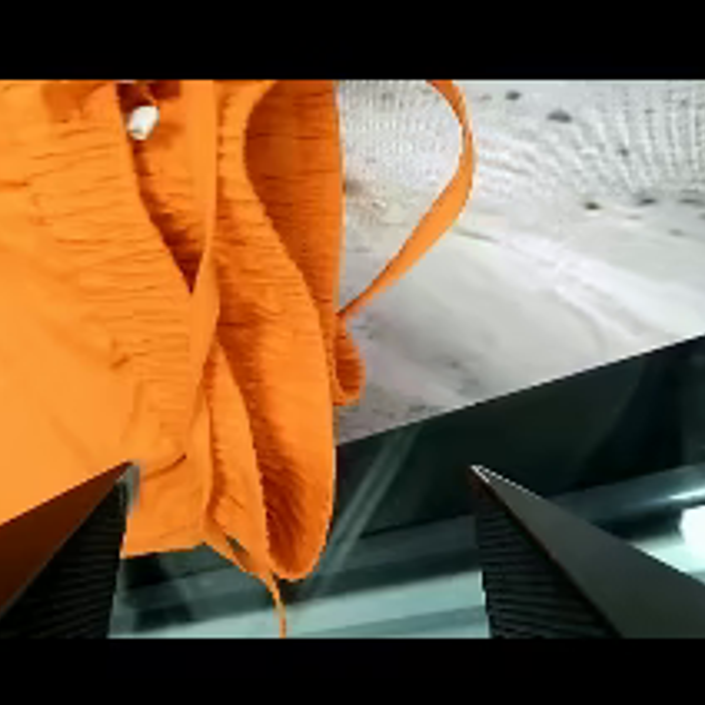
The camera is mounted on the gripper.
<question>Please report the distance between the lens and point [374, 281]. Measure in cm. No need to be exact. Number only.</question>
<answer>30</answer>
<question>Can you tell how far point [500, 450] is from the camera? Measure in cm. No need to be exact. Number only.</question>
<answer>31</answer>
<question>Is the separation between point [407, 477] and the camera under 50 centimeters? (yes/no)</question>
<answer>Yes.</answer>
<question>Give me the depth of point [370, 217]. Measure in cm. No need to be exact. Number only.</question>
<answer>29</answer>
